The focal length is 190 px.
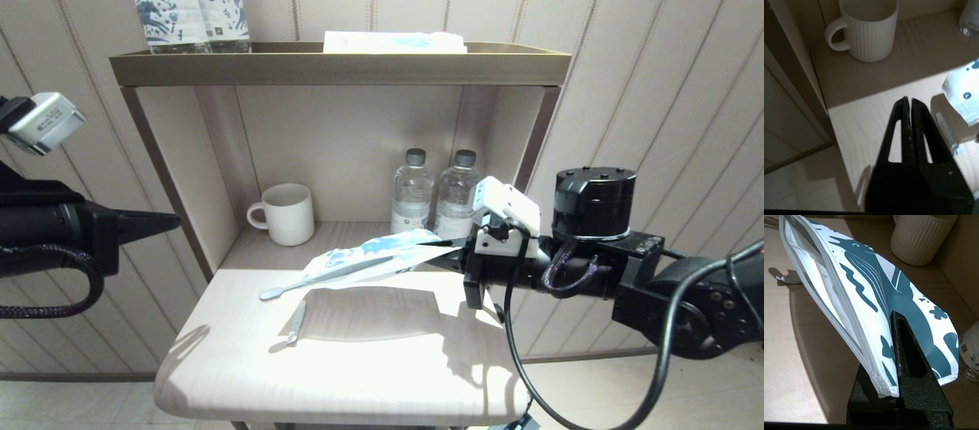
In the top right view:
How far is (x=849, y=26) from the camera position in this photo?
303mm

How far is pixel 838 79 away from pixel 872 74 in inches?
2.34

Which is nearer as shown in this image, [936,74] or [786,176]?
[936,74]

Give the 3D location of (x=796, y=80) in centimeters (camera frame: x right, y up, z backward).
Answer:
(-8.0, 3.0, -22.1)

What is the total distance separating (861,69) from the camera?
1.169 ft

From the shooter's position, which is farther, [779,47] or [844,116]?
[844,116]

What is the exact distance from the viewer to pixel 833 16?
1.154 feet

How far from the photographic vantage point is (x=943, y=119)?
0.31 m

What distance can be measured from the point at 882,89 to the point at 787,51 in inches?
7.14

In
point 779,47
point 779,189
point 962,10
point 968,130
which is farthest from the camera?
point 779,189

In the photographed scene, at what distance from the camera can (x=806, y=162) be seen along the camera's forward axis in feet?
3.40

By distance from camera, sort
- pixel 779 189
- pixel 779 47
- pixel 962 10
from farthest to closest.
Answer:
pixel 779 189 > pixel 962 10 > pixel 779 47

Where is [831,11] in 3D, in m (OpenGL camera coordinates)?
(-0.066, 0.163, -0.341)

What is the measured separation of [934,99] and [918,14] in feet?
0.67

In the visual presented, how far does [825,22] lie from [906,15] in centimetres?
16.9

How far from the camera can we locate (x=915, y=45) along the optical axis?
0.38 metres

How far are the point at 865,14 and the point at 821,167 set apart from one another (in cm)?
86.3

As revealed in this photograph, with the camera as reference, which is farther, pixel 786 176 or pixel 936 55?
pixel 786 176

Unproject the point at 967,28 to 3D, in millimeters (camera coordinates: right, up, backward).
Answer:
(204, 169, -395)

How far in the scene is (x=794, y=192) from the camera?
97.7 centimetres

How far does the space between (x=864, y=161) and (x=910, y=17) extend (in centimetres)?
31.2

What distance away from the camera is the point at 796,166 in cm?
103.7

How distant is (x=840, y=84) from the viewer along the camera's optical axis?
1.121ft
